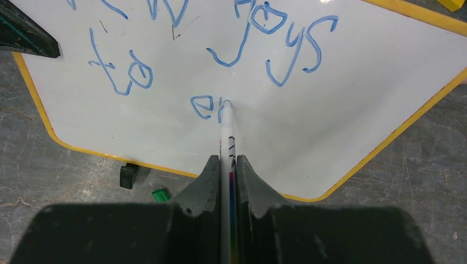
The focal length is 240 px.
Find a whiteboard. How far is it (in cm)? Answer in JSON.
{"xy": [326, 68], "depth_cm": 15.4}
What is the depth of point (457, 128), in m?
0.342
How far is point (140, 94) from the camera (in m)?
0.185
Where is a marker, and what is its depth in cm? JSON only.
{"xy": [229, 249], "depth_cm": 9.2}
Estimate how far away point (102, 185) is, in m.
0.267
